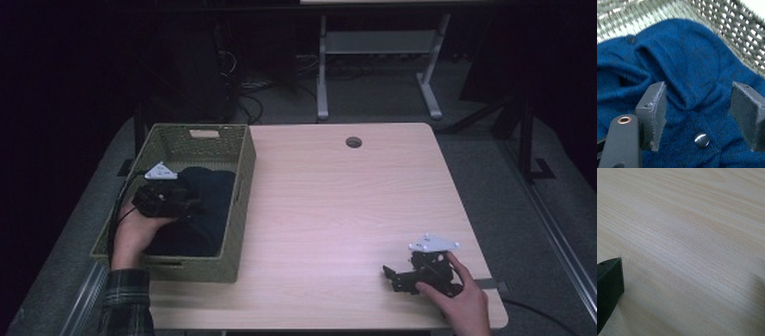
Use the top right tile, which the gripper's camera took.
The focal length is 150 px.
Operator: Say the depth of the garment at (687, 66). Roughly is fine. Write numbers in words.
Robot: Seventeen centimetres.
